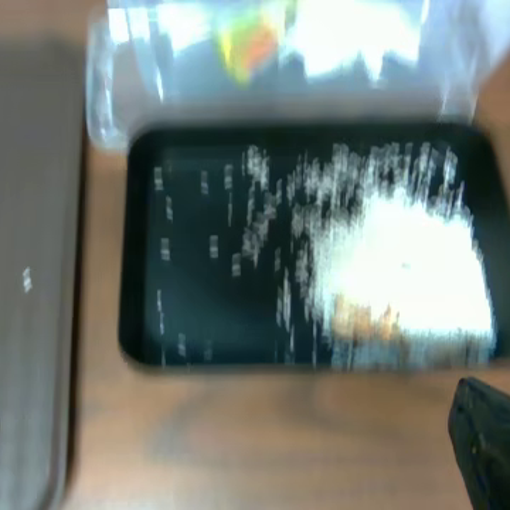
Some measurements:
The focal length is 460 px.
### Are the gripper and the black tray at (x=220, y=305) aligned to within 4 cm? Return a boolean.
False

### How far forward is the black tray at (x=220, y=305), measured from the fingertips along where the gripper points?
About 21.9 cm

